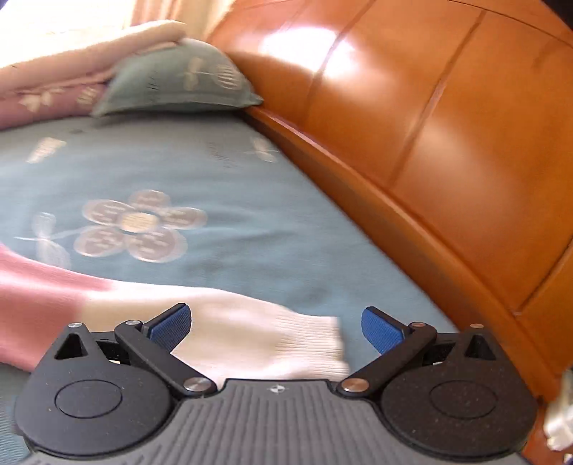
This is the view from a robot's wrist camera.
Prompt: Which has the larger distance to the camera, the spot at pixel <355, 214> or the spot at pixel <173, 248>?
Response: the spot at pixel <355, 214>

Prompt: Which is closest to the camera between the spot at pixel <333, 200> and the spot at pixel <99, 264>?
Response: the spot at pixel <99, 264>

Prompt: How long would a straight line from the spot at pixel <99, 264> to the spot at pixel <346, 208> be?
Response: approx. 35.5cm

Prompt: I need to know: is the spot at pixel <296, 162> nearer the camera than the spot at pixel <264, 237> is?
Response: no

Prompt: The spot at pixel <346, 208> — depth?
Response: approx. 41.4cm

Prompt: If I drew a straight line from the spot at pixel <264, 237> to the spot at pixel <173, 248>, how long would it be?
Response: approx. 10.6cm

